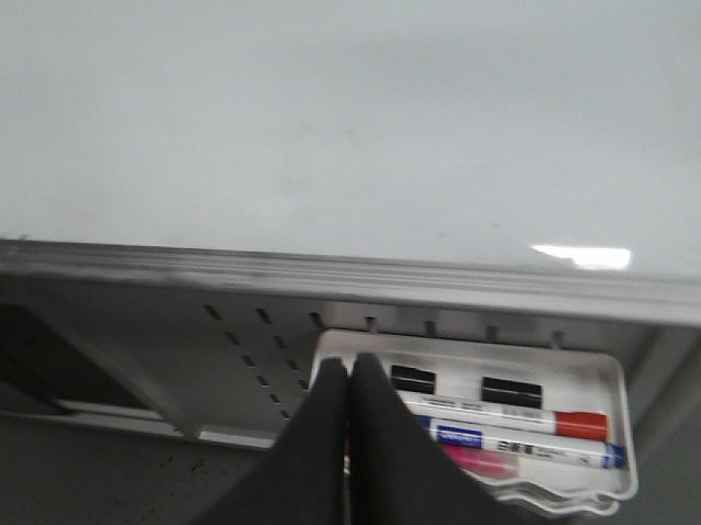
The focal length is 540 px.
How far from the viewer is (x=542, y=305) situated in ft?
0.72

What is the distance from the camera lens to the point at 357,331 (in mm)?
388

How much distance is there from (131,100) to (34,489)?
3.049 feet

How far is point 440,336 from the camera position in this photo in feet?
1.23

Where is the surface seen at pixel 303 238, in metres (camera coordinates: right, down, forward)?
(-0.021, -0.011, 0.242)

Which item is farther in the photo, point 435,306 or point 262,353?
point 262,353

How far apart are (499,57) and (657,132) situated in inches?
2.63

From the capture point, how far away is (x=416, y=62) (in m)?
0.22

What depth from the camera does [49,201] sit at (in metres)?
0.26

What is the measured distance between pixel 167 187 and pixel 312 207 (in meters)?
0.07

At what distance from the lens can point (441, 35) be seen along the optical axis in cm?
21.8

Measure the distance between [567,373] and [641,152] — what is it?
19.6 cm

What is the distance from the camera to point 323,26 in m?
0.23

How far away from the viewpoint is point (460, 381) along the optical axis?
1.214 feet

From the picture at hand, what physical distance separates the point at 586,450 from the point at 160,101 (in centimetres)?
30.7

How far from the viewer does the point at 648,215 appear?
21.0cm

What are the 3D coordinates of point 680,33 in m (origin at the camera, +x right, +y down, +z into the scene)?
(0.123, -0.085, 0.199)

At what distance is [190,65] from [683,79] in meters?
0.20

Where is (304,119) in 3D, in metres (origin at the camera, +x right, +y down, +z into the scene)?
(-0.020, -0.063, 0.235)

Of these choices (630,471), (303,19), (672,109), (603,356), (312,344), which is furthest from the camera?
(312,344)

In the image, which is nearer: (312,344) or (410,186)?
(410,186)

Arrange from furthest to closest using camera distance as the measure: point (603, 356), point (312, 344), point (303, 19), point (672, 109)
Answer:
1. point (312, 344)
2. point (603, 356)
3. point (303, 19)
4. point (672, 109)

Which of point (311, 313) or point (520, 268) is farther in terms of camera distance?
point (311, 313)
